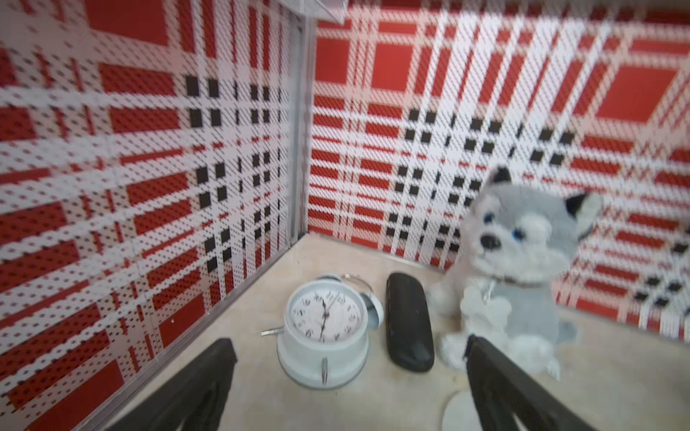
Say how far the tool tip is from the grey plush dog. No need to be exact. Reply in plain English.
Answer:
The grey plush dog sits 25cm from the gripper's fingertips.
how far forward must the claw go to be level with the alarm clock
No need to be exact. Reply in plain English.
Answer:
The alarm clock lies ahead of the gripper tips, along the gripper axis, by 15cm.
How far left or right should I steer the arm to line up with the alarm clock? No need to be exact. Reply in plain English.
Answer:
The off-center distance of the alarm clock from the gripper centerline is 2cm to the left.
